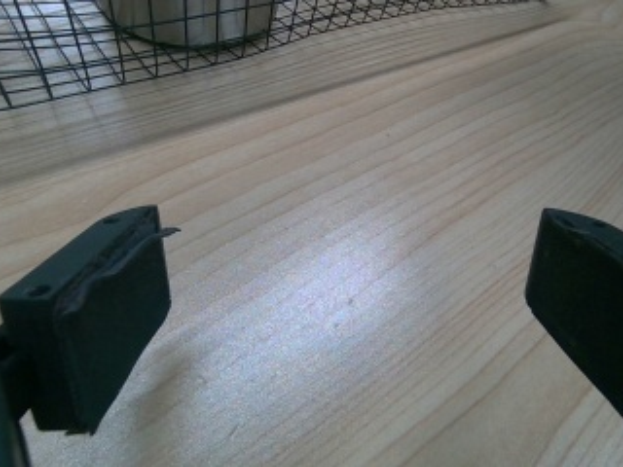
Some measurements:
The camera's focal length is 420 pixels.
Please tell me the depth of the point at (409,63) as seen from the camera. Measure in inches. Digits only.
8.7

Please tell me the depth of the point at (526,329) as seen from the camera. Measure in inches. Digits only.
5.3

Please tell me the depth of the point at (596,76) as seen from the camera. Measure in inches. Digits only.
9.7

